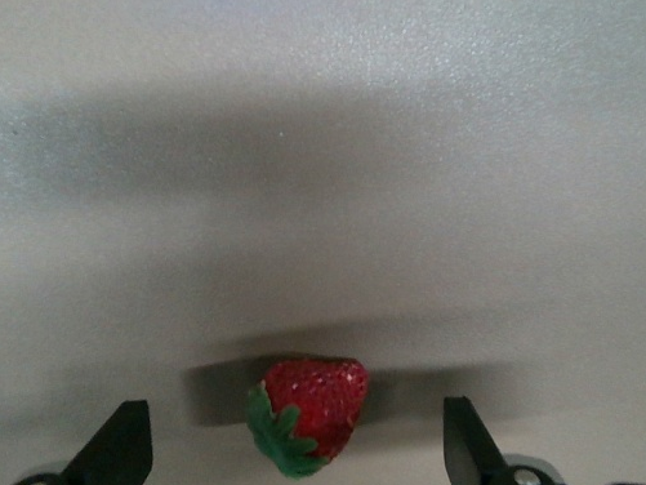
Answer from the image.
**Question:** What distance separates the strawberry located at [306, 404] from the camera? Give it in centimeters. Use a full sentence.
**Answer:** The strawberry located at [306, 404] has a depth from the camera of 14.2 cm.

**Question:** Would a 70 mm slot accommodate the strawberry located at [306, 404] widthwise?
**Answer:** Yes.

